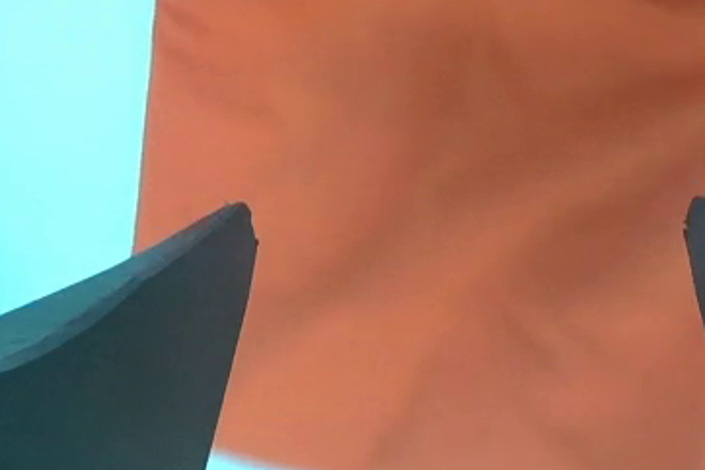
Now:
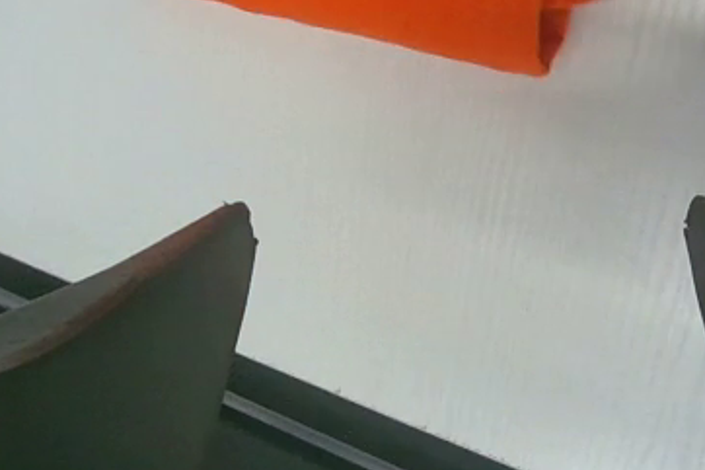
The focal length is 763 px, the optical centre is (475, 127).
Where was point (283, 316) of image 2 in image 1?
out of view
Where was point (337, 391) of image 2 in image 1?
out of view
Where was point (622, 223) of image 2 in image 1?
out of view
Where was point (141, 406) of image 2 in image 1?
on the gripper
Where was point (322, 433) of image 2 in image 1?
out of view
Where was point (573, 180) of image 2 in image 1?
out of view
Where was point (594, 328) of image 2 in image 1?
out of view
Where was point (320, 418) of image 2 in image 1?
out of view
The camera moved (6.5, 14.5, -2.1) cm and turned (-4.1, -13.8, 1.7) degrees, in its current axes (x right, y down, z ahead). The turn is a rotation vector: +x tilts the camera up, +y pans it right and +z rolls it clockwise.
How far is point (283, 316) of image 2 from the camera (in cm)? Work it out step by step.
Same point in image 1: out of view, so can't triangulate
Depth ≈ 35.6 cm
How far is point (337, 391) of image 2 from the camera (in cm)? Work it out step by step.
Same point in image 1: out of view, so can't triangulate
Depth ≈ 35.0 cm
